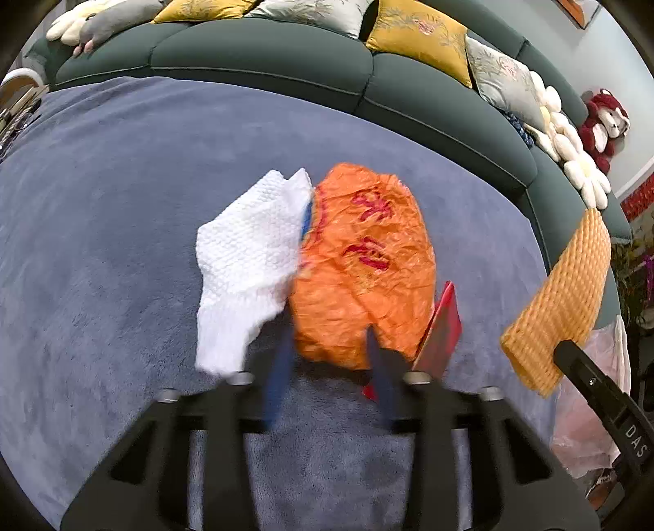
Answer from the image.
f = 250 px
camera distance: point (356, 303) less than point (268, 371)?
Nope
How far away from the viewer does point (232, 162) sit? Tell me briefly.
In this image, the depth of point (232, 162) is roughly 19 cm.
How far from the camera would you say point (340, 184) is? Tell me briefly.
Point (340, 184) appears at a camera distance of 16 cm.
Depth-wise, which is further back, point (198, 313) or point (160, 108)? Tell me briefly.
Ranking point (198, 313) and point (160, 108) by depth, the farther comes out as point (160, 108).
